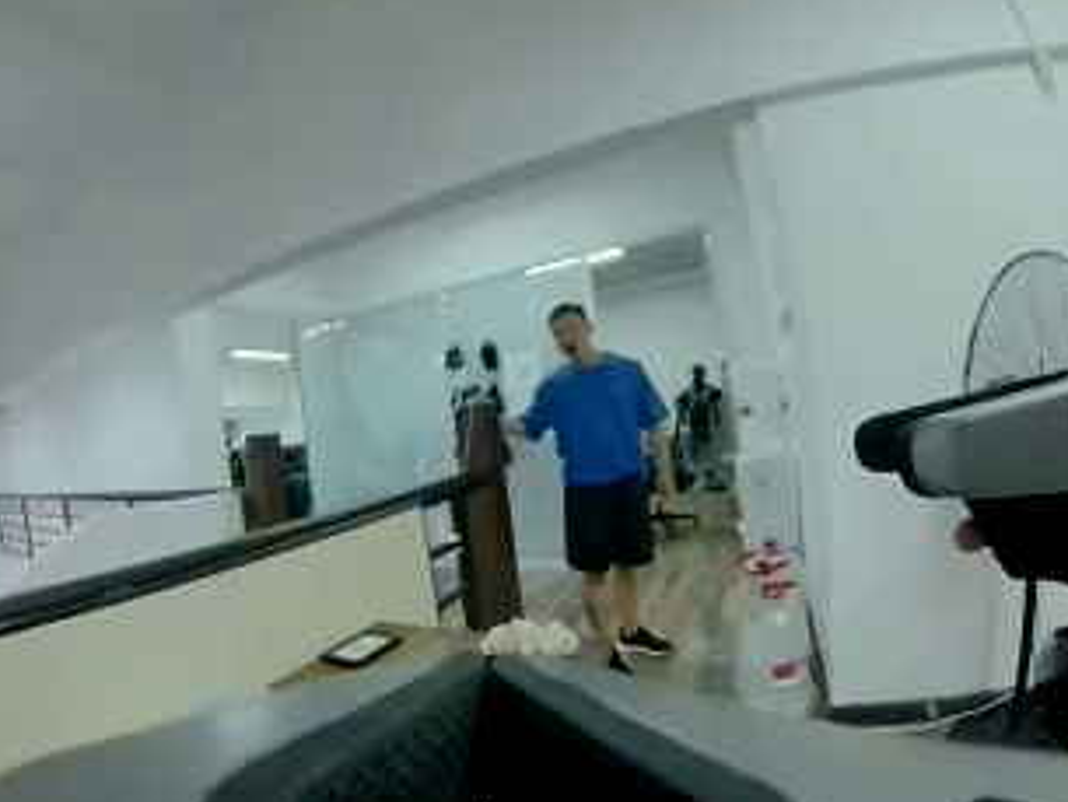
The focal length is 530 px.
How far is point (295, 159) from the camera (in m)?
2.428
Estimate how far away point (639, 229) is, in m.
3.489
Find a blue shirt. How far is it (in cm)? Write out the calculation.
Location: (597, 404)
Endpoints: (580, 368), (614, 482)
Span in pixels = √((614 - 580)² + (482 - 368)²) = 119 px
Real span ≈ 57.1 cm
Depth = focal length × real span / span in pixels = 530 × 57.1 / 119 = 254.3 cm
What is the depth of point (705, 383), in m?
3.975
